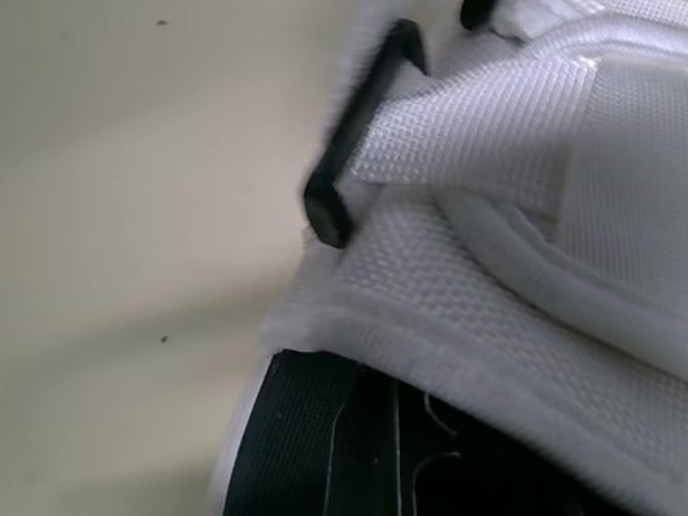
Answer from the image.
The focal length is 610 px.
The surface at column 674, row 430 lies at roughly 6 cm from the camera.
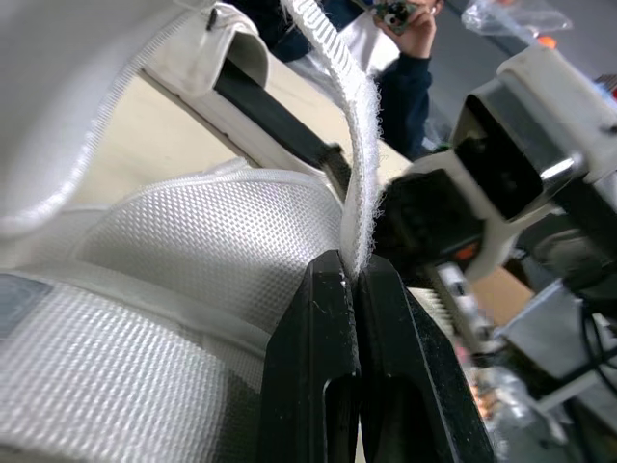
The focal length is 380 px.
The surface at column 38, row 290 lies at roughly 7 cm from the camera.
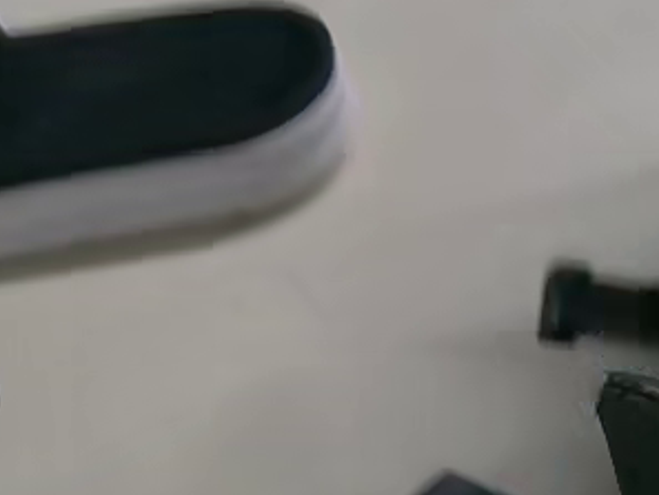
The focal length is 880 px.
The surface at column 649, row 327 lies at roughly 16 cm from the camera.
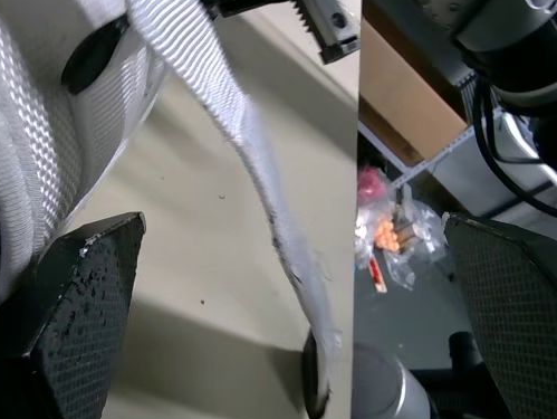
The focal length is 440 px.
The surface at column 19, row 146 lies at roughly 6 cm from the camera.
